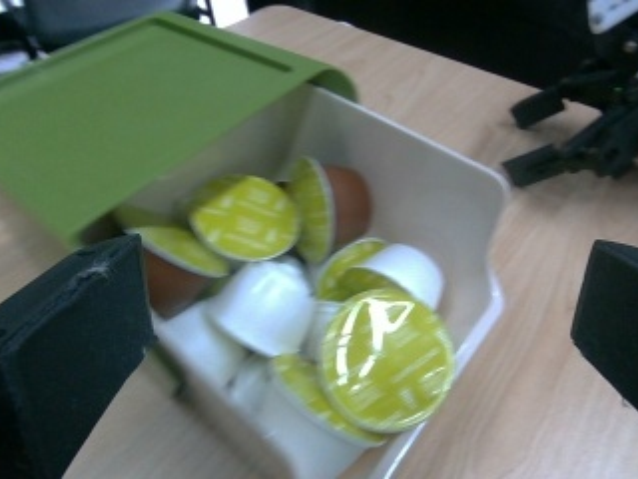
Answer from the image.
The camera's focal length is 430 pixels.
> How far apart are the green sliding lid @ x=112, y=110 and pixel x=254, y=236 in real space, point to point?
Around 0.084 m
